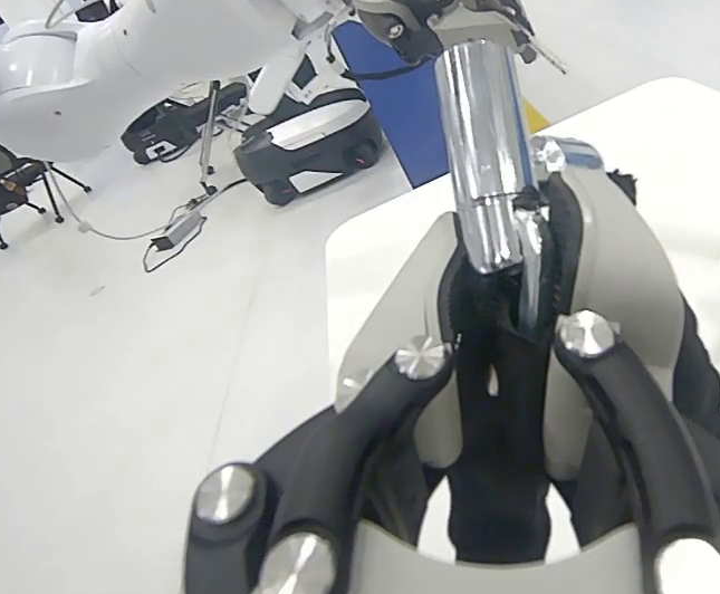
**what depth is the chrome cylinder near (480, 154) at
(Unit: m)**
Approximately 0.106m.

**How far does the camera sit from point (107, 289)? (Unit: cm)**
The camera is 321.8cm from point (107, 289).

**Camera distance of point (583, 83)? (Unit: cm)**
Around 244.6cm.

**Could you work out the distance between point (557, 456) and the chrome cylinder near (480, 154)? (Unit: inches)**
Just about 2.3in.

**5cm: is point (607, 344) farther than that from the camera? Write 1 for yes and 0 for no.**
1

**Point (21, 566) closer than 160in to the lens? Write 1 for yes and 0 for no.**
1

